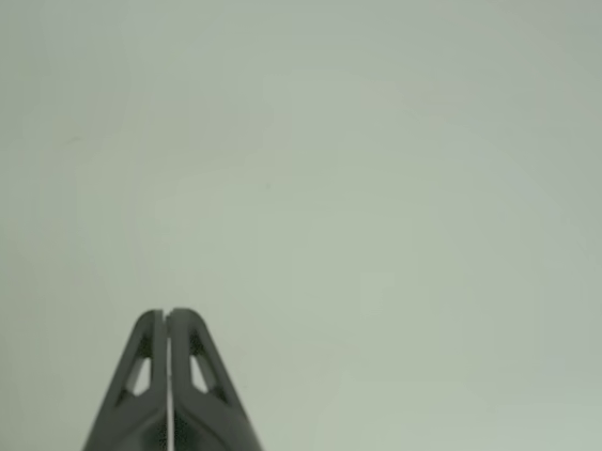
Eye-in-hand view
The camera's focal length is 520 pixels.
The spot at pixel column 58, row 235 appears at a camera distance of 622 mm.
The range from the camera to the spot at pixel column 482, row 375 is 845 mm.
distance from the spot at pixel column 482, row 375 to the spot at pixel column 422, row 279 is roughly 205 mm
